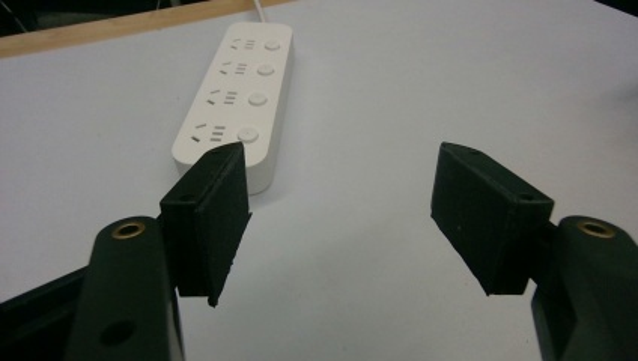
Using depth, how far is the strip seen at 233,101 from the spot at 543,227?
approx. 233 mm
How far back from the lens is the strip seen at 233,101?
approx. 261 mm
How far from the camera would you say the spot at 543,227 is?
approx. 77 mm
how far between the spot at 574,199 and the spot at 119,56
approx. 452 mm
